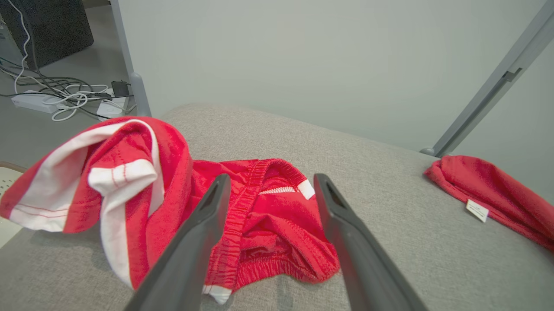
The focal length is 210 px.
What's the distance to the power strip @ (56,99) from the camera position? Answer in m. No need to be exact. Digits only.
0.94
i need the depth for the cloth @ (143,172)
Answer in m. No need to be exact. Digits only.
0.12
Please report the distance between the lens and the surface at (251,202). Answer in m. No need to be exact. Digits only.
0.19
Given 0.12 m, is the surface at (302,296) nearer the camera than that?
no
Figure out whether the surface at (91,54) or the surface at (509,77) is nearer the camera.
surface at (509,77)
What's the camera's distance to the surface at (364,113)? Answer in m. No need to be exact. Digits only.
0.57
